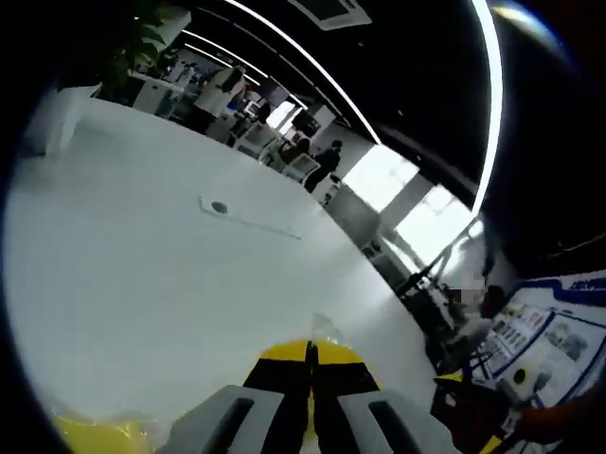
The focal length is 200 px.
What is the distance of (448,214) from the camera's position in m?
3.864

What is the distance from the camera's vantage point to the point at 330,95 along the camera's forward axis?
14.029 ft

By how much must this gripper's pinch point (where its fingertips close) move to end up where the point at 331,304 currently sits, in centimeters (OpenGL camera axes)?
(4.0, -6.6, -27.4)

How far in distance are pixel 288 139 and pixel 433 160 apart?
9.819 feet

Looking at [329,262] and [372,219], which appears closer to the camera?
[329,262]

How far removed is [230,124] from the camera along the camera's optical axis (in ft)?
7.441

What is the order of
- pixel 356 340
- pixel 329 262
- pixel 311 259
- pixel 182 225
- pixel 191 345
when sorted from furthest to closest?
1. pixel 329 262
2. pixel 311 259
3. pixel 356 340
4. pixel 182 225
5. pixel 191 345

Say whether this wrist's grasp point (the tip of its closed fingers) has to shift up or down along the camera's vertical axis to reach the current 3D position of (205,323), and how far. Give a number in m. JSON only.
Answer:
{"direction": "down", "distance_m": 0.032}

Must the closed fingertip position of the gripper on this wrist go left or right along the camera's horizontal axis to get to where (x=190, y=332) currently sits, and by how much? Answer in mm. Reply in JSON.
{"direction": "left", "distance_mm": 122}

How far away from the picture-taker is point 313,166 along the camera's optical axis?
9.618ft

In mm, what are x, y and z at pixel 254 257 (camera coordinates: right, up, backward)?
(-103, -18, -339)

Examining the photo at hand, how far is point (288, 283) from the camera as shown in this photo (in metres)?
0.353

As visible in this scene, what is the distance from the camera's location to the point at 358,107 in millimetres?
3703

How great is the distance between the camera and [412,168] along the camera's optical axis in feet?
14.696

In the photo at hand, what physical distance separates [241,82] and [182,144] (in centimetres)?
205.5

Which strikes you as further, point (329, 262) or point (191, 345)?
point (329, 262)

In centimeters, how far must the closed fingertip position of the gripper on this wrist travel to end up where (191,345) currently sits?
12.8

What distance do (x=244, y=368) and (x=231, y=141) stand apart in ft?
9.024

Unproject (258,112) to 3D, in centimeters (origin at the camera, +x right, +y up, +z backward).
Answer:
(-77.2, 188.3, -224.7)

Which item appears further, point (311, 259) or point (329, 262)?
point (329, 262)

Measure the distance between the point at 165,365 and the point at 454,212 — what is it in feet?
16.699

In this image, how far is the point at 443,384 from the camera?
0.202m

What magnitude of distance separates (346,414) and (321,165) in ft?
11.611

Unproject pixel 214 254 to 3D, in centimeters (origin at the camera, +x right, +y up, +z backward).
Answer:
(-14.7, -1.1, -27.3)

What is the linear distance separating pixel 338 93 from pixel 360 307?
217.31 inches

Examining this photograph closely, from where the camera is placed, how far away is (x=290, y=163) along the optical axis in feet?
9.184

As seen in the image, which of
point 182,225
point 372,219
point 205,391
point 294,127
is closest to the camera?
point 205,391
